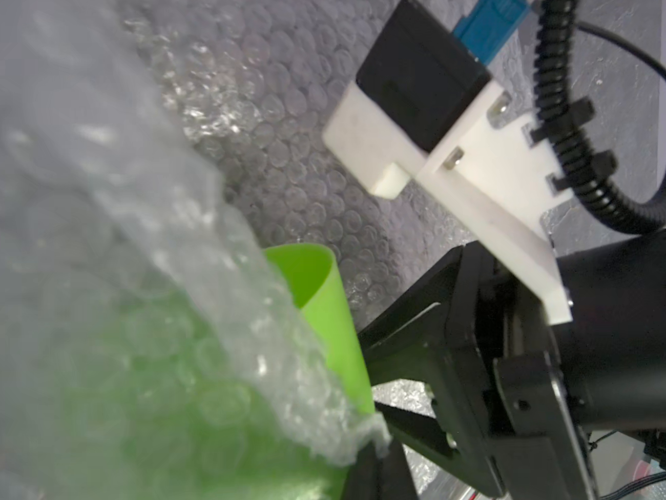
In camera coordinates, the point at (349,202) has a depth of 0.174 meters.
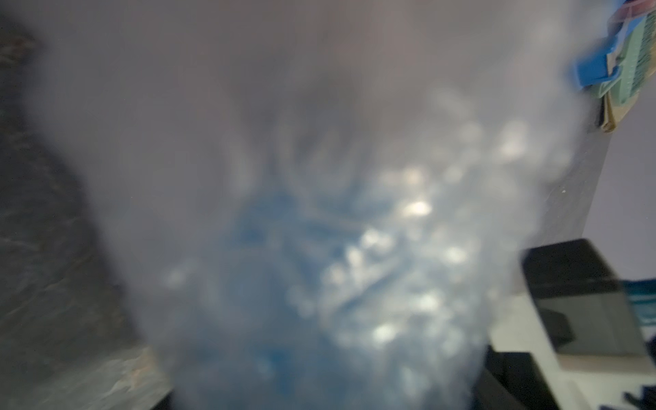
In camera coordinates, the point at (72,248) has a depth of 0.076 meters.
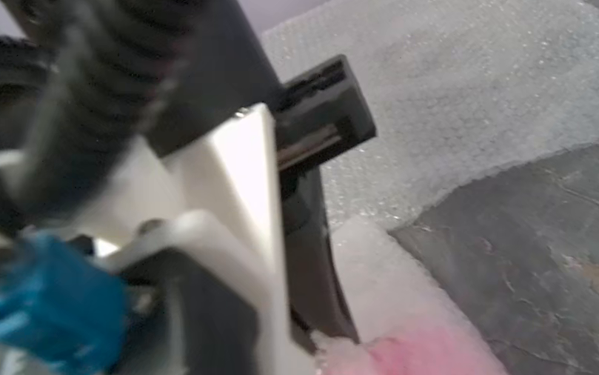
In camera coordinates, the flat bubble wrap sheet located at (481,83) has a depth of 0.394 meters.
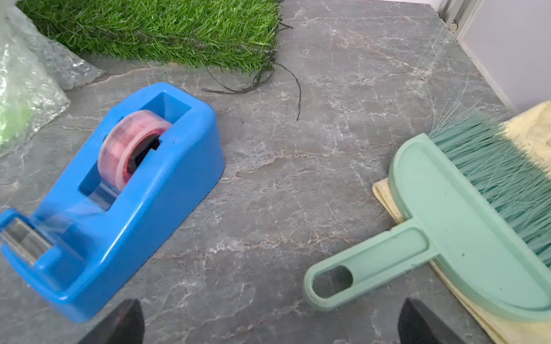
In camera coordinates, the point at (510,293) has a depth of 0.166 meters.
